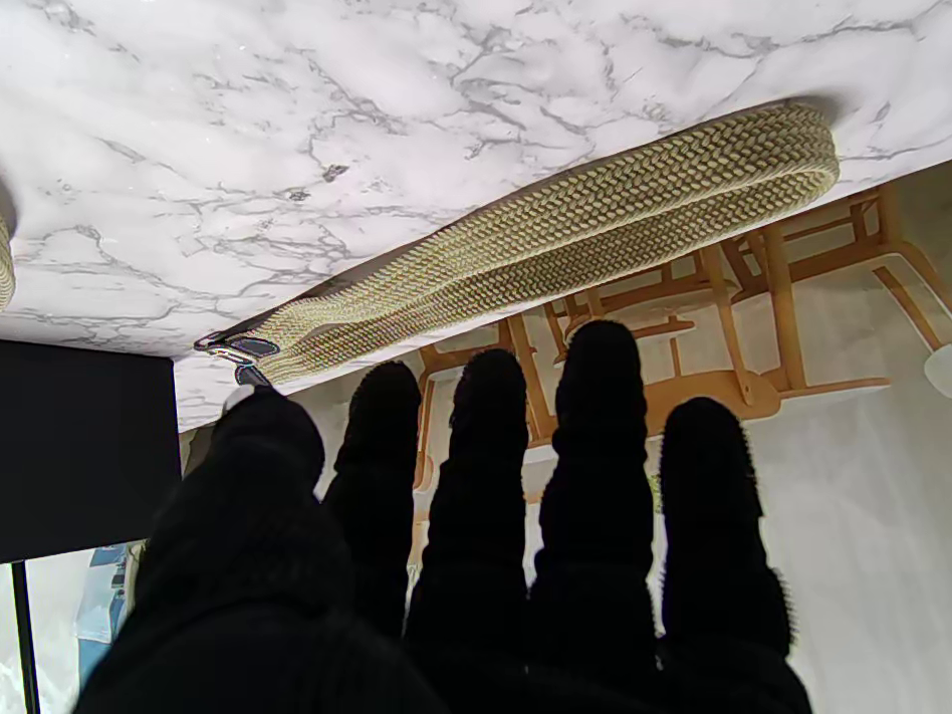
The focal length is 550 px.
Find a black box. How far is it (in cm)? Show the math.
Pixel: (32, 431)
Endpoints: (33, 345), (35, 557)
Size in the image = √((35 − 33)² + (557 − 345)²) = 212 px
True size ≈ 14.2 cm
Depth = focal length × true size / size in the image = 550 × 14.2 / 212 = 36.8 cm
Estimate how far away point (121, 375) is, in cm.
42.7
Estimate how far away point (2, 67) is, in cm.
16.3
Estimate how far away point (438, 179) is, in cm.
26.7
